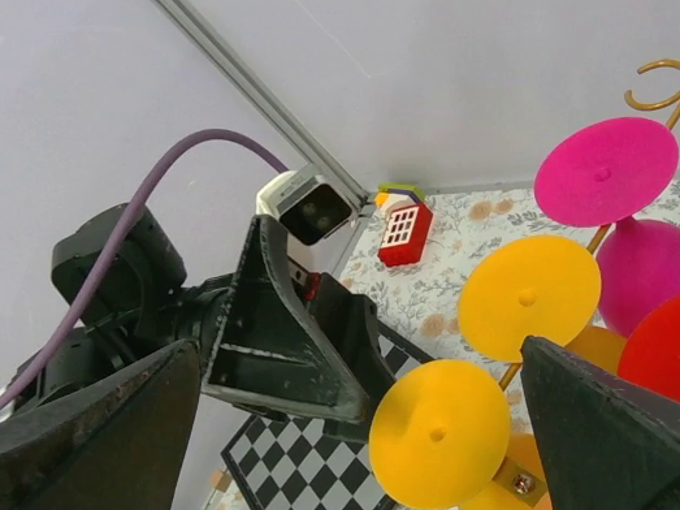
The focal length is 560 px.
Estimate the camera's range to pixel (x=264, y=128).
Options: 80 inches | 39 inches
39 inches
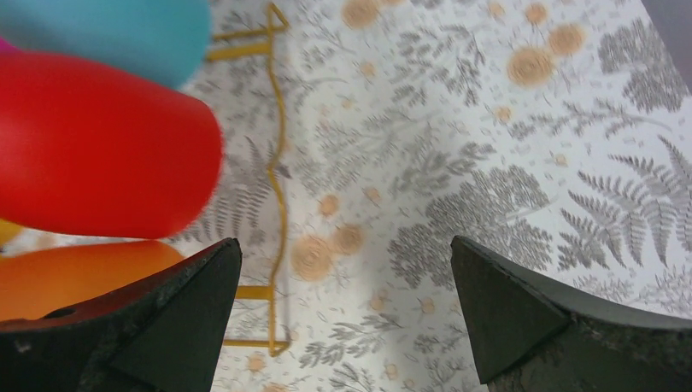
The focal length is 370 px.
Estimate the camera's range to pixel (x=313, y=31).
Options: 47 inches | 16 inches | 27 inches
16 inches
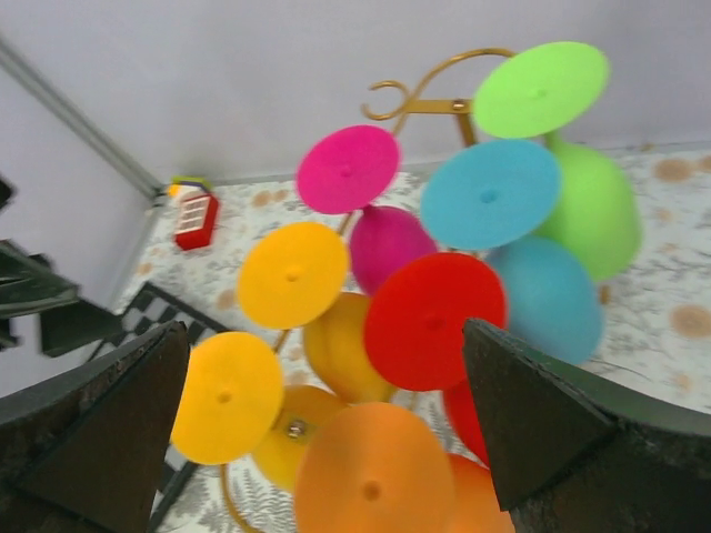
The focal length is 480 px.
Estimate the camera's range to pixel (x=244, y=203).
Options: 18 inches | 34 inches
34 inches
